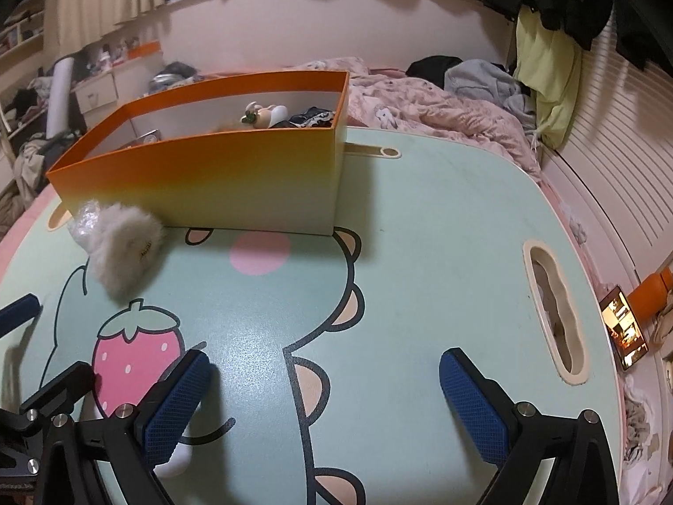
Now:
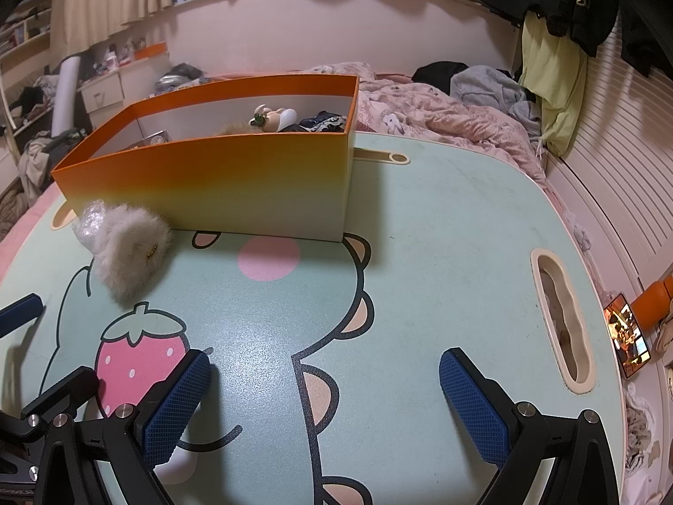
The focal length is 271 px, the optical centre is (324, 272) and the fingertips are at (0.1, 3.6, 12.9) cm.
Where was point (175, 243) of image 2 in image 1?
[168, 240]
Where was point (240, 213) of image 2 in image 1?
[230, 209]
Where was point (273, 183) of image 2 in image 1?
[260, 176]
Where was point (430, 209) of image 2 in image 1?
[420, 201]
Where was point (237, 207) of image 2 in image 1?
[227, 202]
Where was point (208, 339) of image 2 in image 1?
[202, 334]
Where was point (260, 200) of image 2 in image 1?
[249, 194]
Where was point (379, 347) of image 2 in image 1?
[370, 339]
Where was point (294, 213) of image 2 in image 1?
[282, 206]
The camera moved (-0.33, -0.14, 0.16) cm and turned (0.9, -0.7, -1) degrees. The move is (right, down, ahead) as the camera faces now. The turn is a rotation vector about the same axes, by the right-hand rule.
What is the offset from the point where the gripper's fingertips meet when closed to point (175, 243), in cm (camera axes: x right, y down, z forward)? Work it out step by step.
In image 1: (168, 240)
Lens distortion: too large to triangulate
Estimated depth ≈ 16.0 cm
Right of the camera ≈ -9.9 cm
Down from the camera ≈ -2.0 cm
Offset = (right, down, depth) − fingertips = (-9.9, -2.0, 16.0) − (0.1, 3.6, 12.9) = (-10.0, -5.6, 3.1) cm
Between the fingers? no
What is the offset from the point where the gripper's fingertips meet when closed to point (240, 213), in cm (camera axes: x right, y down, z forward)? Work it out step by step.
In image 1: (230, 209)
Lens distortion: small
With the camera's turn undone = (230, 209) rotated by (-0.9, 0.7, 1) degrees = (235, 212)
Shift in x = 235 − 240 = -5 px, too small to triangulate
Estimated depth ≈ 14.7 cm
Right of the camera ≈ -4.8 cm
Down from the camera ≈ -3.4 cm
Offset = (right, down, depth) − fingertips = (-4.8, -3.4, 14.7) − (0.1, 3.6, 12.9) = (-4.9, -7.0, 1.8) cm
Between the fingers? no
